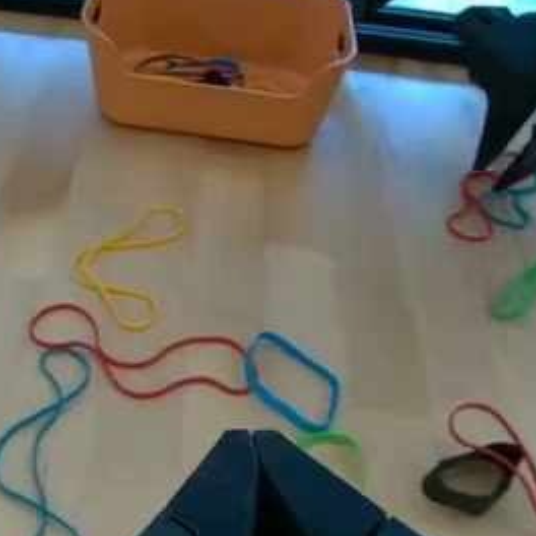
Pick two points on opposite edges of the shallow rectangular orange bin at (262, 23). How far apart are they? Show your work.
Real size ≈ 18.4 cm
Opposite edges: (89, 36), (344, 71)
Size in the image = √((344 - 89)² + (71 - 36)²) = 257 px
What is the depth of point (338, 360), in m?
0.391
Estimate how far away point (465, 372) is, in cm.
39.4
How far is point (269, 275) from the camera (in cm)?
43.3
